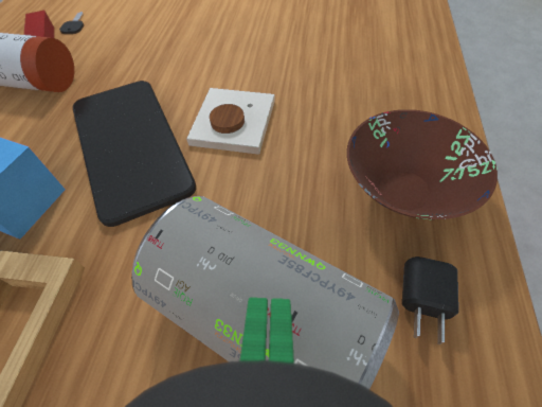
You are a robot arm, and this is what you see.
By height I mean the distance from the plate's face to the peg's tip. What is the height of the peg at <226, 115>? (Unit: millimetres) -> 7 mm
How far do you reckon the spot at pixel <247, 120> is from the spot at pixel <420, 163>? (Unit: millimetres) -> 143 mm
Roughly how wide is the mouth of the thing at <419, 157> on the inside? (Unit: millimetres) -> 91 mm
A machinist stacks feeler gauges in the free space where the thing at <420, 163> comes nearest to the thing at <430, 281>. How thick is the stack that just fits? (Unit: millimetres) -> 23 mm
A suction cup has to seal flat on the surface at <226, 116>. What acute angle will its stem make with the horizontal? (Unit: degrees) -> 90°
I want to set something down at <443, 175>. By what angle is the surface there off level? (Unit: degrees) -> 49°
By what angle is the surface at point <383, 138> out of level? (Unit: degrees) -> 51°
